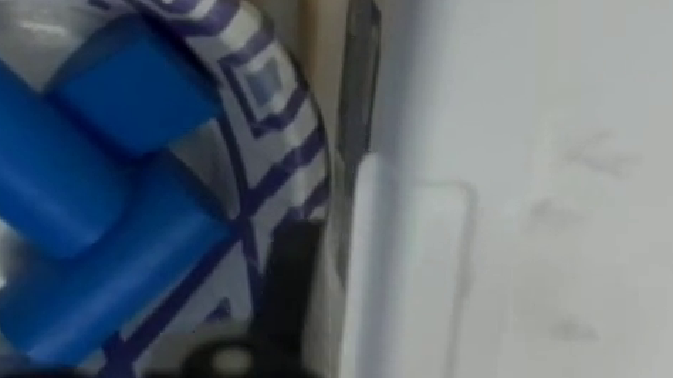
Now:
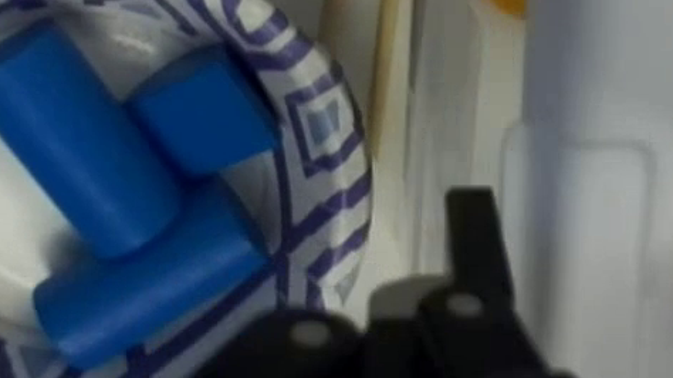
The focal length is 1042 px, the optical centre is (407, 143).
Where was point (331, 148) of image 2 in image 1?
[276, 107]
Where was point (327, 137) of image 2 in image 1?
[270, 96]
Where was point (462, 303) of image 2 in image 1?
on the gripper
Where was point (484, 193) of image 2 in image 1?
moved
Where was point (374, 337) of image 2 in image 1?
on the gripper
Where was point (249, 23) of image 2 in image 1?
out of view
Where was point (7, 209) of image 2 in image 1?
out of view
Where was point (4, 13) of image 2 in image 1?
out of view
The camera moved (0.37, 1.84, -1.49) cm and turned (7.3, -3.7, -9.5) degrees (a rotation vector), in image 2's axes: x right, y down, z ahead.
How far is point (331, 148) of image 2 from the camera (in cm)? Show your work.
Match in image 1: (276, 107)
Lens distortion: small
Corrected for the turn = (276, 107) rotated by (-7.3, 3.7, 9.5) degrees = (340, 224)
Parallax in y = 224 − 148 = 76 px
Pixels from centre = 224 − 143 = 81 px
Depth = (focal length × move down − pixels from centre × move ahead) ÷ parallax = (1042 × 1.84 − 81 × (-1.49)) ÷ 76 = (1917.28 − (-120.69)) ÷ 76 = 2037.97 ÷ 76 = 26.8 cm
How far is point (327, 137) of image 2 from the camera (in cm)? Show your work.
Match in image 1: (270, 96)
Lens distortion: small
Corrected for the turn = (270, 96) rotated by (-7.3, 3.7, 9.5) degrees = (336, 212)
Parallax in y = 212 − 137 = 75 px
Pixels from centre = 212 − 143 = 69 px
Depth = (focal length × move down − pixels from centre × move ahead) ÷ parallax = (1042 × 1.84 − 69 × (-1.49)) ÷ 75 = (1917.28 − (-102.81)) ÷ 75 = 2020.09 ÷ 75 = 26.9 cm
